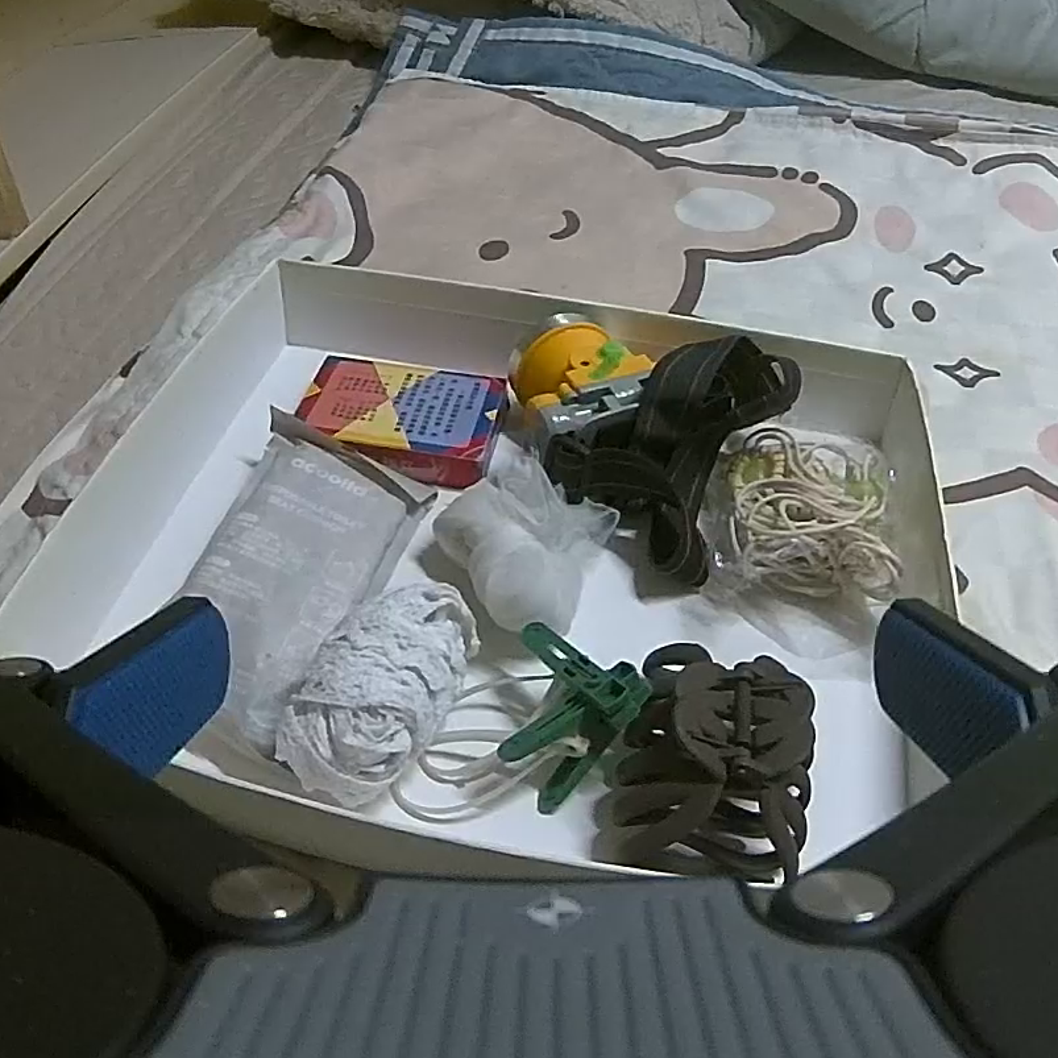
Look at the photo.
Pulling a blind down over this picture from the top, which disappears first: the green clip or the colourful card pack?
The colourful card pack

Answer true or false: the yellow toy is to the left of the colourful card pack.
False

Does nudging the colourful card pack on its right side, as the camera sees it, move it farther or closer, relative to the green clip?
Farther

If the photo is revealed on screen with a downward wipe, which of the colourful card pack or the green clip shows up first?
The colourful card pack

